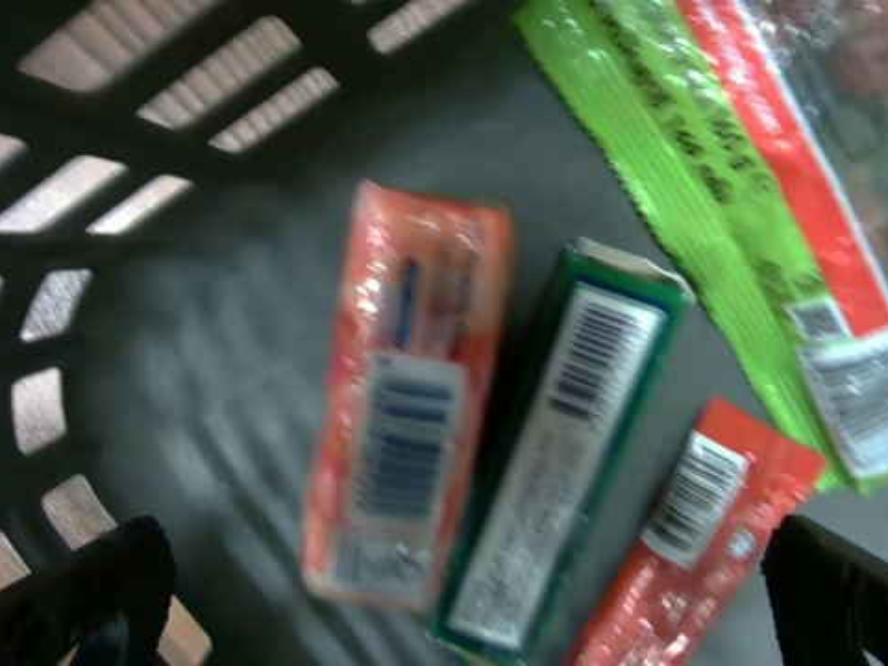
Input: Which side of the image is free of the green packet @ [615, 298], right or left?
Output: Left
Input: To move the green packet @ [615, 298] to the centre of the picture, should it be slid right or left?
Output: Left
